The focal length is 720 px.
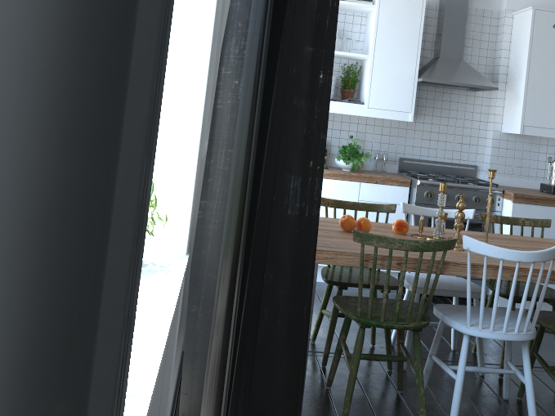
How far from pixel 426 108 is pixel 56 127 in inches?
231

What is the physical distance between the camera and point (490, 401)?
3642 mm

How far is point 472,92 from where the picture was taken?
612 cm

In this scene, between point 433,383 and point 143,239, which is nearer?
point 143,239

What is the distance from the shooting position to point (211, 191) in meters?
1.14

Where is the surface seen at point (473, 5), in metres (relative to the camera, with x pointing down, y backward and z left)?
(-1.75, -6.01, -1.71)

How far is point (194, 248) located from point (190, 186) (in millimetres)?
1340

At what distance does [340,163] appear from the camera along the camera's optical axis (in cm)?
577

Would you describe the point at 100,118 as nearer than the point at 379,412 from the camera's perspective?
Yes

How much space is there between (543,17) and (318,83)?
18.6 feet

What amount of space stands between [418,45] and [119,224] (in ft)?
17.1

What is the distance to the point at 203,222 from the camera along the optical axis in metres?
1.14

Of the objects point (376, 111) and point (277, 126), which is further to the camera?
point (376, 111)

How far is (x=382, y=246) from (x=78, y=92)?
2.64 m

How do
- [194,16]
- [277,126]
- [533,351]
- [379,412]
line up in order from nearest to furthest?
[277,126] < [194,16] < [379,412] < [533,351]

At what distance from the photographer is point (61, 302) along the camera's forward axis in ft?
1.91

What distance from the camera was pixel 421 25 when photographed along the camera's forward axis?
5.63 meters

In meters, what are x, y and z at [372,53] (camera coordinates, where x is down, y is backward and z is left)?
(-1.23, -5.63, -0.76)

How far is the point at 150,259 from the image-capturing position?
239cm

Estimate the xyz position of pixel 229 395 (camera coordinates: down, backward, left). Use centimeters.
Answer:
(11, -45, 3)

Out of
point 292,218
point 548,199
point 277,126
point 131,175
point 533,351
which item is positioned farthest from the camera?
point 548,199

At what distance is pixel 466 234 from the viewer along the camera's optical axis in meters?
4.12

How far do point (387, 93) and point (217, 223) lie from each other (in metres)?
4.74
